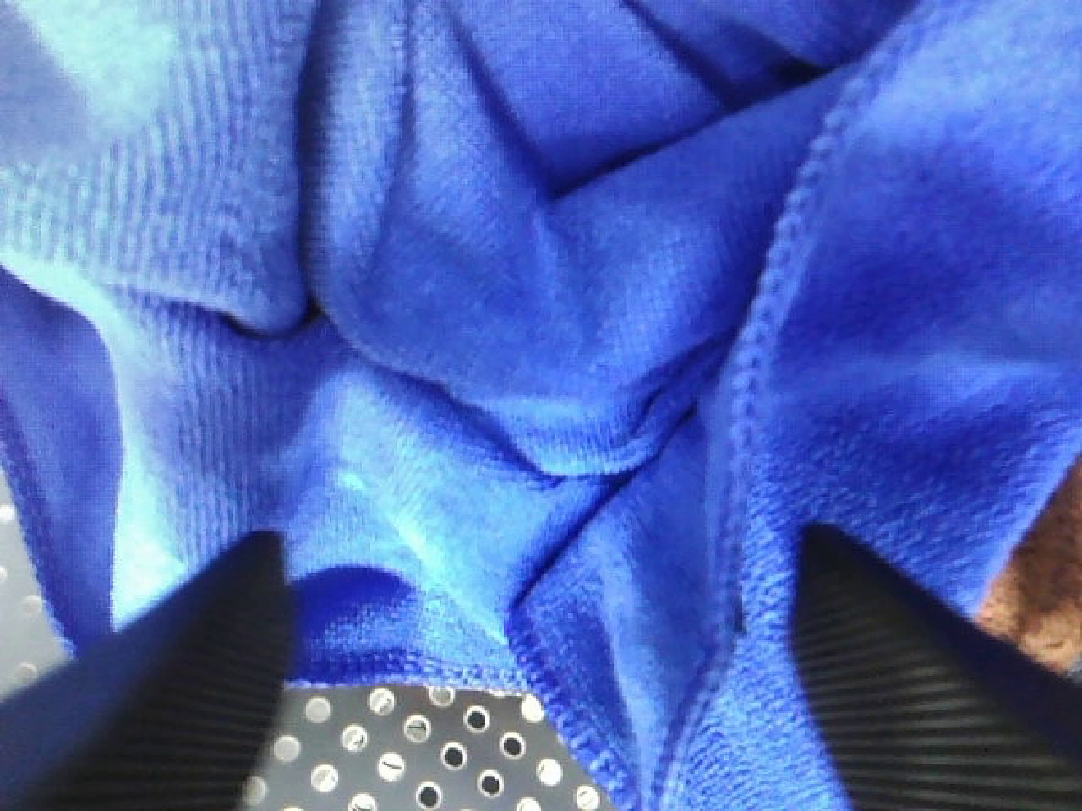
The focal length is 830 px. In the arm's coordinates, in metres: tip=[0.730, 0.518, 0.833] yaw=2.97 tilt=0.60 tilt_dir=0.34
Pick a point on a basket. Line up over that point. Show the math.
Basket: at (406, 751)
Going straight down, the gripper lands at: (602, 499)
Gap right in the image ≈ -0.034 m
Gap up in the image ≈ -0.083 m
Image right, in the arm's axes = (cos(yaw), sin(yaw)) = (cos(2.97), sin(2.97)) = (-0.985, 0.171)
Image up, in the arm's axes = (-sin(yaw), cos(yaw)) = (-0.171, -0.985)
Move = gap right × image right + gap up × image up = -0.034 × (-0.985, 0.171) + (-0.083) × (-0.171, -0.985) = (0.048, 0.076) m
Goal = tip + move = (0.730, 0.518) + (0.048, 0.076) = (0.778, 0.594) m
Length of the move = √(0.048² + 0.076²) = 0.090 m
Lined up before the move (within 0.02 m)? 0.090 ≥ 0.02, so no
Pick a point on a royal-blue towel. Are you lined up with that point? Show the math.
Royal-blue towel: at (558, 303)
Going straight down, the gripper lands at: (602, 499)
Gap right in the image ≈ -0.007 m
Gap up in the image ≈ 0.038 m
Image right, in the arm's axes = (cos(yaw), sin(yaw)) = (cos(2.97), sin(2.97)) = (-0.985, 0.171)
Image up, in the arm's axes = (-sin(yaw), cos(yaw)) = (-0.171, -0.985)
Move = gap right × image right + gap up × image up = -0.007 × (-0.985, 0.171) + 0.038 × (-0.171, -0.985) = (0.000, -0.039) m
Goal = tip + move = (0.730, 0.518) + (0.000, -0.039) = (0.730, 0.479) m
Length of the move = √(0.000² + (-0.039)²) = 0.039 m
Lined up (within 0.02 m)? 0.039 ≥ 0.02, so no
